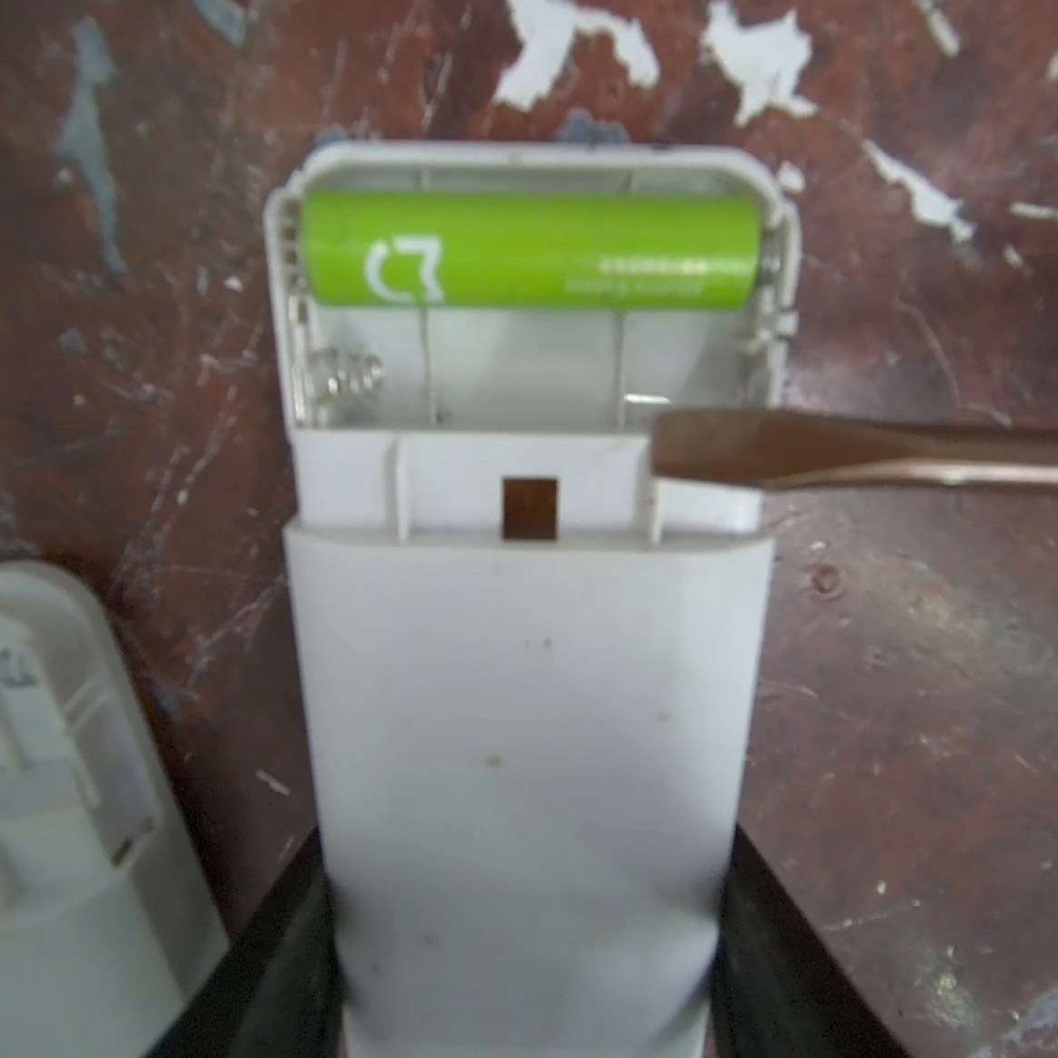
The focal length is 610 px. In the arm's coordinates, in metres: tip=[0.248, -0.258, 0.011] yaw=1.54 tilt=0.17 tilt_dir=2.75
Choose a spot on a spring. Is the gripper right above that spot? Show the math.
Spring: pixel (348, 378)
Where the gripper would land: (529, 865)
Gap right in the picture ≈ -0.020 m
Gap up in the picture ≈ 0.069 m
Picture right, in the arm's axes = (cos(yaw), sin(yaw)) = (cos(1.54), sin(1.54)) = (0.031, 1.000)
Picture up, in the arm's axes = (-sin(yaw), cos(yaw)) = (-1.000, 0.031)
Move = gap right × picture right + gap up × picture up = -0.020 × (0.031, 1.000) + 0.069 × (-1.000, 0.031) = (-0.070, -0.018) m
Target = tip + move = (0.248, -0.258) + (-0.070, -0.018) = (0.178, -0.276) m
Distance to move = √((-0.070)² + (-0.018)²) = 0.072 m
Lined up (within 0.02 m)? 0.072 ≥ 0.02, so no
